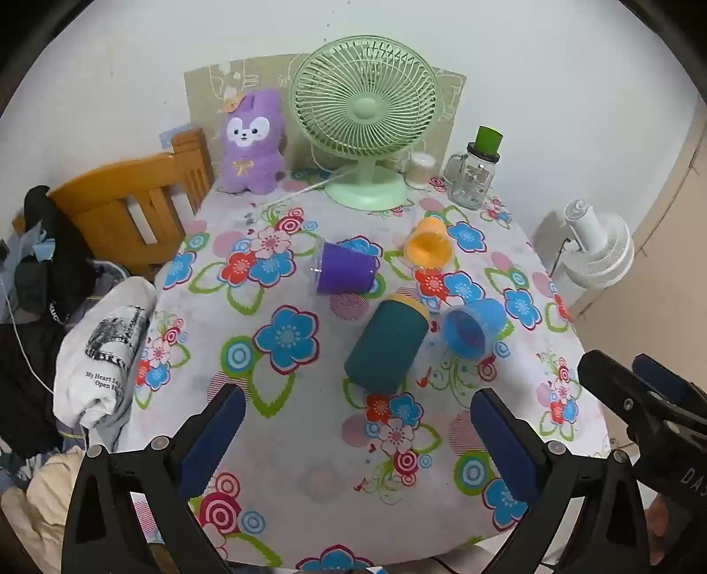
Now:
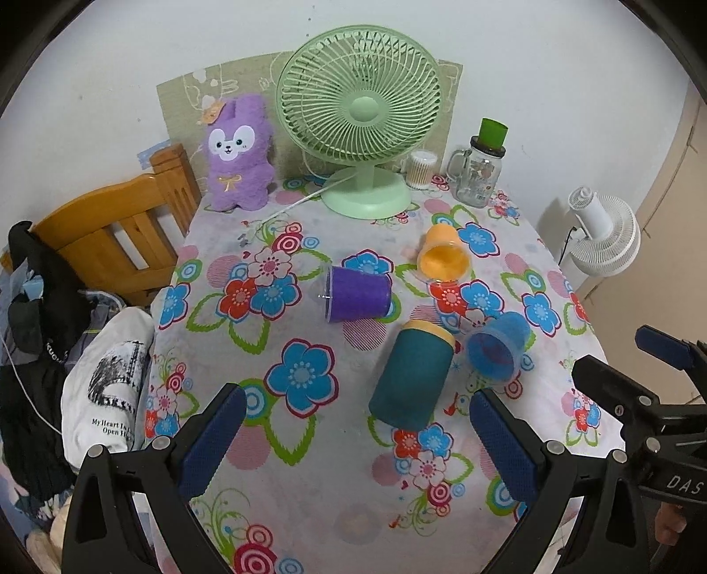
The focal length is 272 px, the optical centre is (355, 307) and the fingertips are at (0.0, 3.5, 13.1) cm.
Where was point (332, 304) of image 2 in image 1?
[321, 275]
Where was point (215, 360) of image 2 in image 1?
[211, 319]
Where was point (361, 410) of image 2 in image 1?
[338, 372]
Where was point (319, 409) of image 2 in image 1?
[299, 368]
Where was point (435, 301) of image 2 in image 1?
[418, 285]
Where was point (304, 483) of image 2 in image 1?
[277, 436]
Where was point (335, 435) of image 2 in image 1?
[311, 393]
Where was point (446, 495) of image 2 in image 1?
[412, 465]
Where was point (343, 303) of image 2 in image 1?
[330, 274]
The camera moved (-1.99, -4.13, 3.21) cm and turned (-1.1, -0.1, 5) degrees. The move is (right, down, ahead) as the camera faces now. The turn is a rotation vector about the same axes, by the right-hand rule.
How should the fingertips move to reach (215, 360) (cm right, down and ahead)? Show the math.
In image 1: (211, 319)
Lens distortion: too large to triangulate
Depth by eye ≈ 31.0 cm
Right of the camera ≈ -18.0 cm
Down from the camera ≈ 6.8 cm
Offset = (right, down, depth) - fingertips = (-18.0, 6.8, 31.0) - (0.0, 3.5, 13.1) = (-18.0, 3.3, 17.9) cm
Is that point where the fingertips would close? no
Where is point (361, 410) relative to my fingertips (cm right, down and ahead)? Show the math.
In image 1: (338, 372)
Lens distortion: too large to triangulate
Depth by eye ≈ 28.8 cm
Right of the camera ≈ 0.6 cm
Down from the camera ≈ 11.5 cm
Offset = (right, down, depth) - fingertips = (0.6, 11.5, 28.8) - (0.0, 3.5, 13.1) = (0.6, 8.0, 15.7) cm
Is that point where the fingertips would close? no
